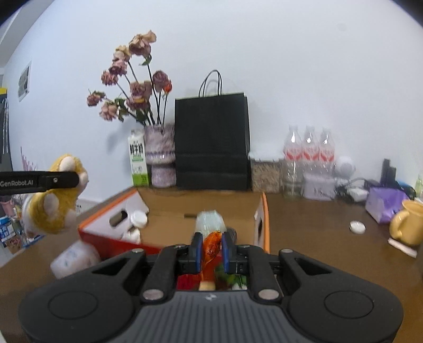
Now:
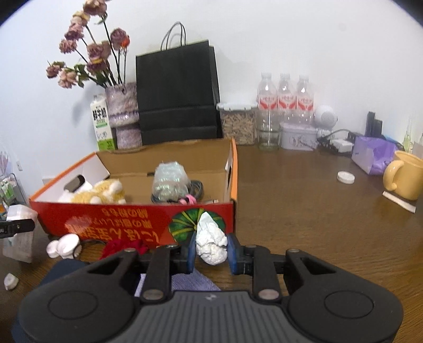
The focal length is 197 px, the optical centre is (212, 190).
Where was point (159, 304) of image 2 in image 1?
on the gripper
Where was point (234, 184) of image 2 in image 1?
[267, 238]
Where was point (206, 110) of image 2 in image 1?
[238, 159]
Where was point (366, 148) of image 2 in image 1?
[377, 199]
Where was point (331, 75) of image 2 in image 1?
[351, 126]
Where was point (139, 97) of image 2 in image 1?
[176, 139]
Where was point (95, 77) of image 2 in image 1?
[135, 113]
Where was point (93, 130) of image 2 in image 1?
[128, 162]
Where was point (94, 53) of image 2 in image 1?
[137, 92]
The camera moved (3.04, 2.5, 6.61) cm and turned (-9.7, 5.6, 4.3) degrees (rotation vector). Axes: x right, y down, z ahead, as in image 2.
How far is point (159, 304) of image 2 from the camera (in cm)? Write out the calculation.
Same point in image 1: it moves with the camera, so can't triangulate
Estimated depth ≈ 5.0 cm
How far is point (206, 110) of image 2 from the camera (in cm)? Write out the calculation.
Same point in image 1: (238, 159)
Lens distortion: too large to triangulate
Estimated depth ≈ 55.2 cm
